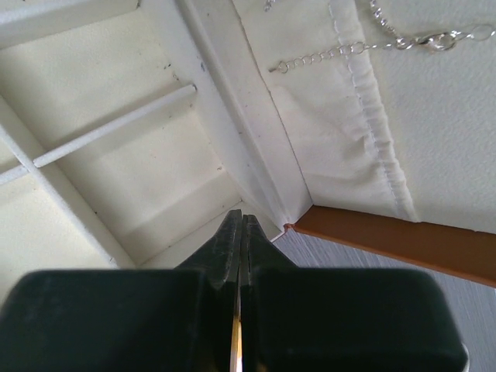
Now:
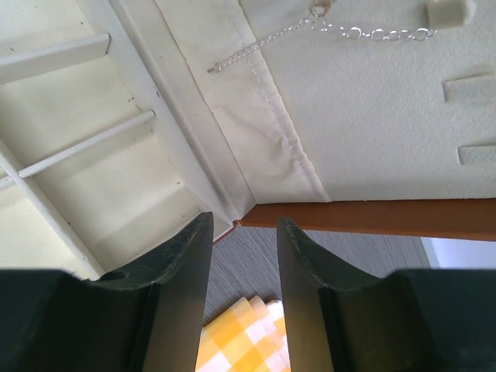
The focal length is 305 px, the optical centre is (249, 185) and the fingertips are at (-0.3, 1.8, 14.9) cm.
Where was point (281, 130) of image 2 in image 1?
[368, 127]
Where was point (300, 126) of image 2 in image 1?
[397, 123]
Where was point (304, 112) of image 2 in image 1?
[409, 105]
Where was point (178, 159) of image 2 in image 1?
[222, 144]
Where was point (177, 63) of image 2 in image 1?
[229, 24]
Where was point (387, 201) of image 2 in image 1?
out of view
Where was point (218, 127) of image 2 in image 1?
[276, 110]
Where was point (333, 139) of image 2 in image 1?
[449, 150]
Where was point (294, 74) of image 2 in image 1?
[404, 50]
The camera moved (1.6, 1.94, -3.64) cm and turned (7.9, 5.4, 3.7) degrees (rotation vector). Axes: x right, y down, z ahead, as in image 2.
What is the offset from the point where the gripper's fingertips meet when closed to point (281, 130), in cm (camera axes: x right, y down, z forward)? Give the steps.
Same point in image 1: (368, 127)
Lens distortion: small
Corrected for the turn = (368, 127) rotated by (-7.9, -5.4, -3.7) degrees = (332, 165)
Disparity in x = 332 - 281 = 51 px
Pixels from centre = 332 - 249 = 83 px
Depth = (focal length * move right - pixels from centre * move ahead) / disparity = (305 * 1.6 - 83 * (-3.64)) / 51 = (488 - (-302.12)) / 51 = 790.12 / 51 = 15.5 cm
Right of the camera = (x - centre x) * depth / focal length = (281 - 249) * 15.5 / 305 = 1.6 cm
Down from the camera = (y - centre y) * depth / focal length = (130 - 185) * 15.5 / 305 = -2.8 cm
Offset = (right, down, depth) - fingertips = (1.6, -2.8, 15.5) - (-0.3, 1.8, 14.9) = (1.9, -4.6, 0.6) cm
If I closed now, would that point be between the fingertips? no
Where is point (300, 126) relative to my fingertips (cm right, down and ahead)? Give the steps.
Same point in image 1: (397, 123)
Lens distortion: small
Corrected for the turn = (397, 123) rotated by (-7.9, -5.4, -3.7) degrees = (358, 159)
Disparity in x = 358 - 300 = 58 px
Pixels from centre = 358 - 249 = 109 px
Depth = (focal length * move right - pixels from centre * move ahead) / disparity = (305 * 1.6 - 109 * (-3.64)) / 58 = (488 - (-396.76)) / 58 = 884.76 / 58 = 15.3 cm
Right of the camera = (x - centre x) * depth / focal length = (300 - 249) * 15.3 / 305 = 2.6 cm
Down from the camera = (y - centre y) * depth / focal length = (126 - 185) * 15.3 / 305 = -3.0 cm
Offset = (right, down, depth) - fingertips = (2.6, -3.0, 15.3) - (-0.3, 1.8, 14.9) = (2.9, -4.8, 0.4) cm
If I closed now, would that point be between the fingertips? no
